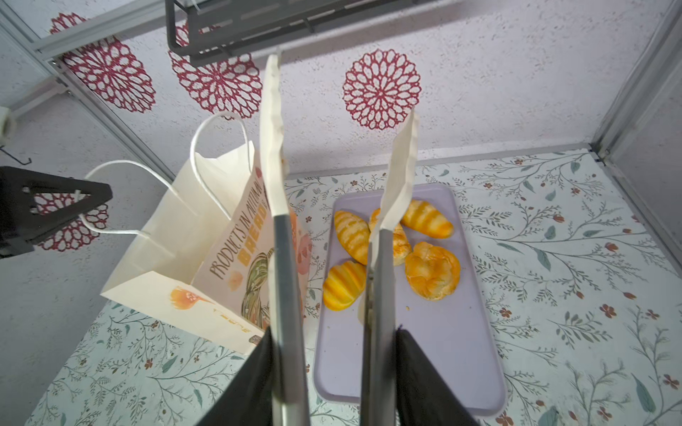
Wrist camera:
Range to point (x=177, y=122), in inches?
About 26.1 in.

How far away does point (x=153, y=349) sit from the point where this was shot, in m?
About 0.485 m.

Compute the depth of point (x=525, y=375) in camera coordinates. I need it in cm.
About 31.8 cm.

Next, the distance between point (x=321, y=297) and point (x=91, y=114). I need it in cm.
About 76.9 cm.

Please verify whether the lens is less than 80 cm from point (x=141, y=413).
Yes.

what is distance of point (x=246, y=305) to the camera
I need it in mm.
About 289 mm.

